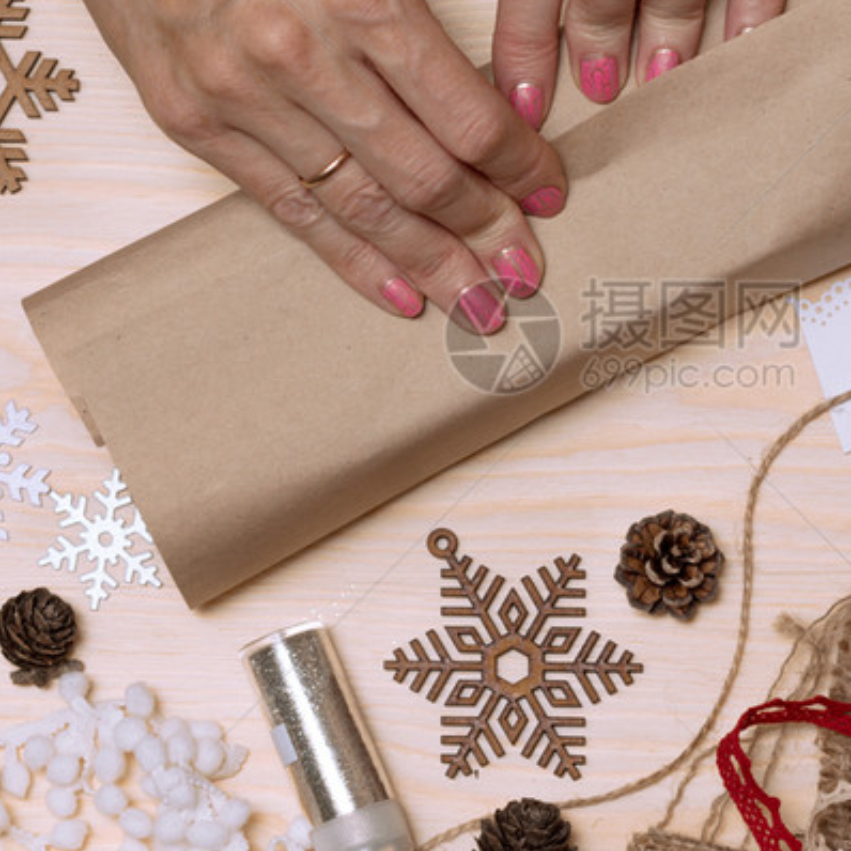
Work out how far the surface at <595, 450> is from the kraft paper roll at <651, 199>.
70 millimetres.

Depth reading at the silver glitter tube at <328, 751>?
514 millimetres.

Any idea how far the silver glitter tube at <328, 751> is from the wooden snowflake ornament at <512, 663>?
50 millimetres.

I want to know how far the surface at <373, 152> is from the camera.
487 millimetres.

Distance of the surface at <373, 152> relative to the surface at <373, 591>?
117 millimetres.

